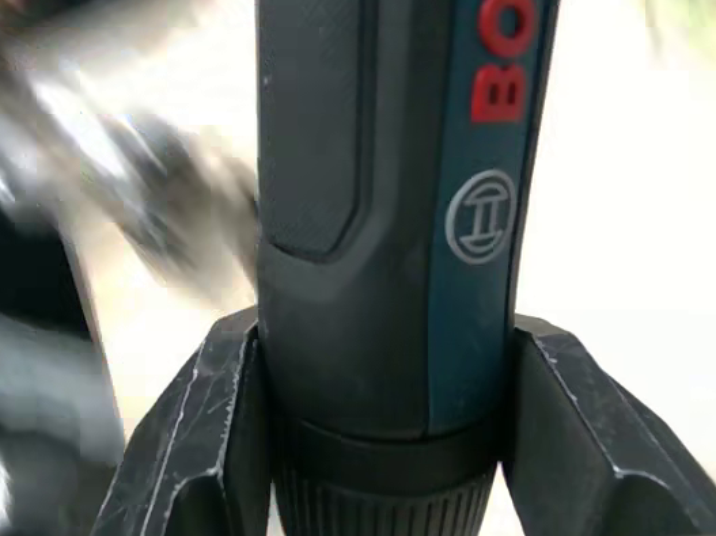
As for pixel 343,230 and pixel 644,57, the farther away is pixel 644,57.
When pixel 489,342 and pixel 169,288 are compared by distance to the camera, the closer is pixel 489,342.
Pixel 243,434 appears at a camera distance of 6.4 centimetres.
